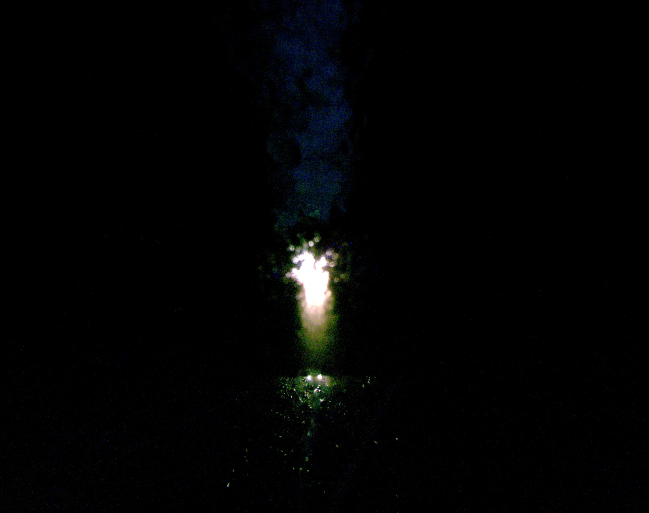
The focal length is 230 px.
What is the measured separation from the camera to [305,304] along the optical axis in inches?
327

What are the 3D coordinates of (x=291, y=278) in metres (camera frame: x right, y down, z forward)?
(-2.71, 1.50, 17.77)

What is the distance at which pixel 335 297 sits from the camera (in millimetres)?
9125

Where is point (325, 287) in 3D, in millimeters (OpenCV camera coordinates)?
(-11, 1508, 11986)

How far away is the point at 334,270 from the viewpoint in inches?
1036

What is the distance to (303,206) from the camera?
17.9 metres

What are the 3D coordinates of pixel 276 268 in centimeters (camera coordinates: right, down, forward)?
(-361, 74, 1685)

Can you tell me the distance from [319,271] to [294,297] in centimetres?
1728

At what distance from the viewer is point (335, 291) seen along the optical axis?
10.9 m

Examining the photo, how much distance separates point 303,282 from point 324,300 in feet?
21.9

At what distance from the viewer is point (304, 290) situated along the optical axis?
1156 centimetres

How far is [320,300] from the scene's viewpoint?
8735mm

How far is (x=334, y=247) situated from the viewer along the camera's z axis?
7471 centimetres

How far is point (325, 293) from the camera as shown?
404 inches
